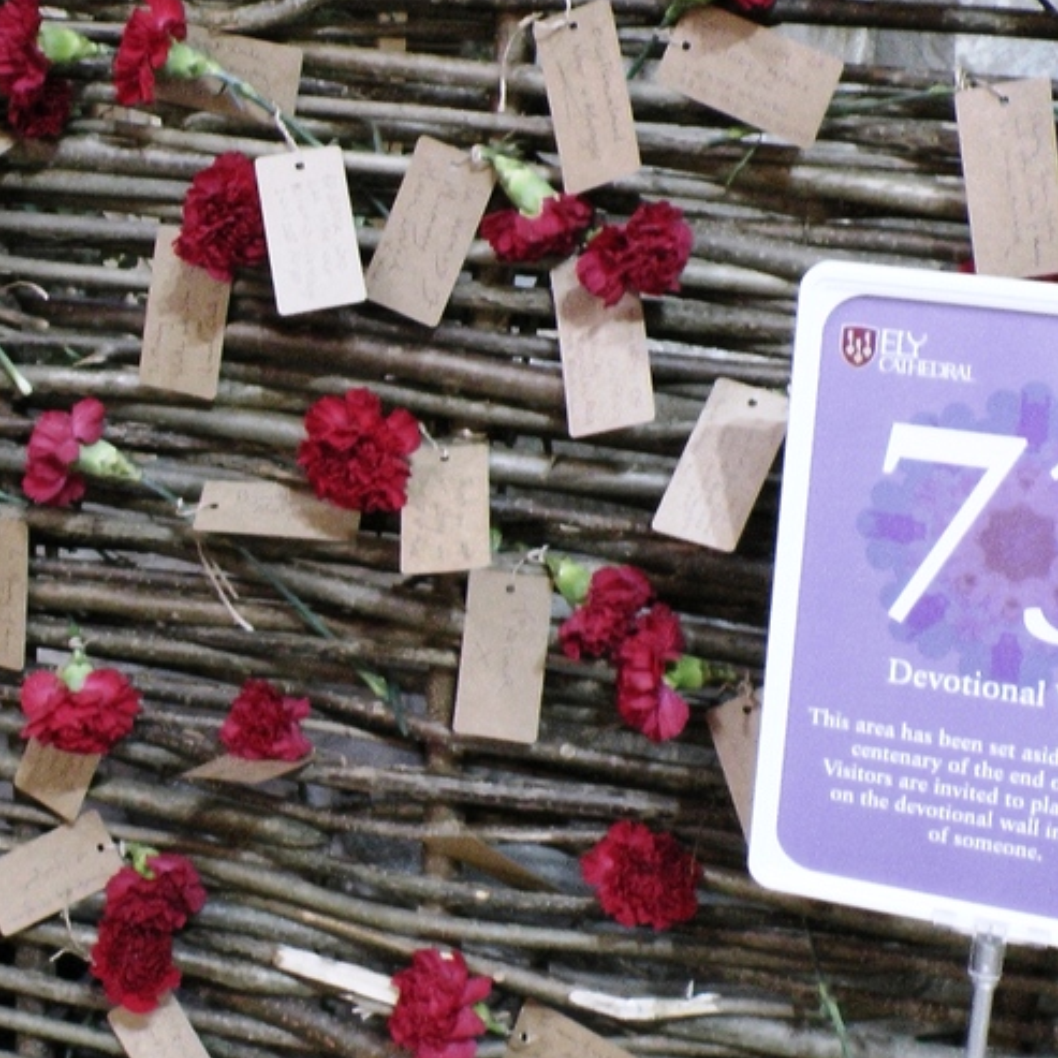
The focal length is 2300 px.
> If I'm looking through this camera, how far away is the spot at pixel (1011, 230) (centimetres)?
108.0 cm, roughly.
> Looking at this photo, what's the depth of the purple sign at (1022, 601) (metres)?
I'd estimate 0.918 m.
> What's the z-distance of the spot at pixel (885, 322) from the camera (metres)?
0.939 m, roughly.
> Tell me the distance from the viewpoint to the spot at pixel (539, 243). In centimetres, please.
About 114.3 cm.
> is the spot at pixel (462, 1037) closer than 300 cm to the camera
Yes.
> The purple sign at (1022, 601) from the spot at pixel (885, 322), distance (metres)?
The distance is about 0.124 m.
